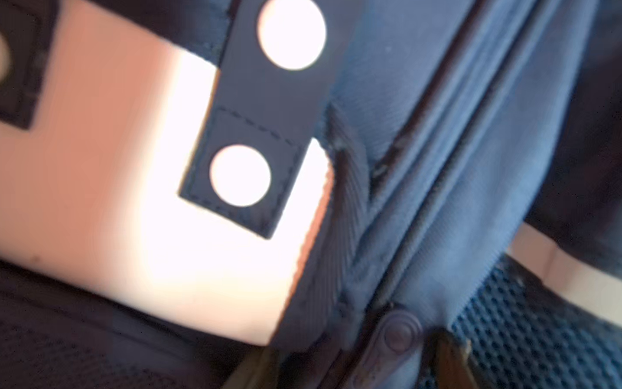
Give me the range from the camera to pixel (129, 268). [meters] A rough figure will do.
The camera is 0.09 m from pixel (129, 268).

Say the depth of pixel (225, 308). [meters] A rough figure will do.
Maybe 0.09 m.

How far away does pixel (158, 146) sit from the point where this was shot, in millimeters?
It's about 78 mm away.

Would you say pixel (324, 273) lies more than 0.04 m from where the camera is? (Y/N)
Y.

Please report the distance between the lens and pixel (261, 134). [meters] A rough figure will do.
It's about 0.07 m away.

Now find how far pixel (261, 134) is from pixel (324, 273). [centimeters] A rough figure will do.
Approximately 4 cm.

